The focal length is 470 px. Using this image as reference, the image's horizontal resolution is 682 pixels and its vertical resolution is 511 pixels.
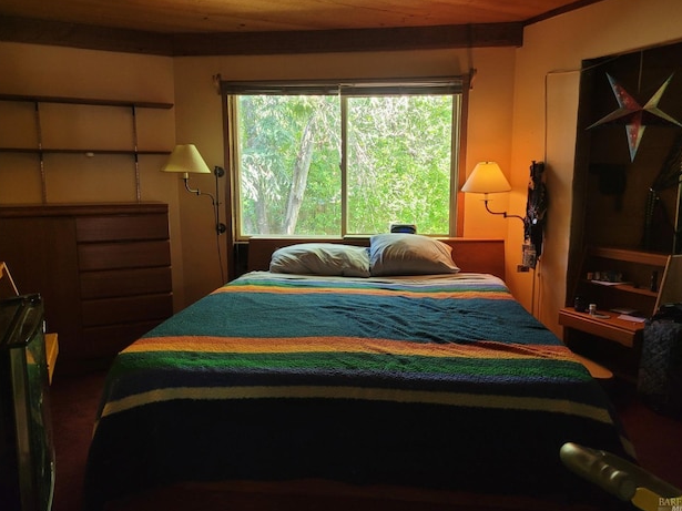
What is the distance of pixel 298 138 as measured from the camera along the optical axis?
11.8ft

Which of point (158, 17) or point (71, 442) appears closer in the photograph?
point (71, 442)

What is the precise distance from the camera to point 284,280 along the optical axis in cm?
283

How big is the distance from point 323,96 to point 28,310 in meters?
2.81

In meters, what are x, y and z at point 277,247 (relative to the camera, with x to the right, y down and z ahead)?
(-0.48, -0.06, 3.53)

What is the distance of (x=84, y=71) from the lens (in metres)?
3.33

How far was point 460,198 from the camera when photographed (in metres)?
3.51

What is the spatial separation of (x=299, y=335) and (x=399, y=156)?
211 cm

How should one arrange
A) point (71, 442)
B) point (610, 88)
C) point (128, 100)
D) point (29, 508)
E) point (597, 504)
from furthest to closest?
1. point (128, 100)
2. point (610, 88)
3. point (71, 442)
4. point (597, 504)
5. point (29, 508)

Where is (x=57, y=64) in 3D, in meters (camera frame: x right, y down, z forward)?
(-1.98, -1.33, 3.27)

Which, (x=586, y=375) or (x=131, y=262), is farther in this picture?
(x=131, y=262)

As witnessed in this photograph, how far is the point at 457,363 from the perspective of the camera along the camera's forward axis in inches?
62.0

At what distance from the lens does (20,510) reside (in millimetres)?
908

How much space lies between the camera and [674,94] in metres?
2.69

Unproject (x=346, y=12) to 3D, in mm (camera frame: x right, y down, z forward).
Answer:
(36, -1579, 3045)

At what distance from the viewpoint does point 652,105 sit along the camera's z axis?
2560 millimetres

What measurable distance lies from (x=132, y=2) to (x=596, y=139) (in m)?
2.99

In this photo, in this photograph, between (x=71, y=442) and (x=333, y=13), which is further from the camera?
(x=333, y=13)

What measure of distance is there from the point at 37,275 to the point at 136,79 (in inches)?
61.6

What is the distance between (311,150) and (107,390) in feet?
8.04

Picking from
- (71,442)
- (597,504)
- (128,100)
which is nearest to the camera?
(597,504)

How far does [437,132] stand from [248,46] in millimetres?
1541

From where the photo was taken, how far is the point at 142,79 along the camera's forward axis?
3468 millimetres
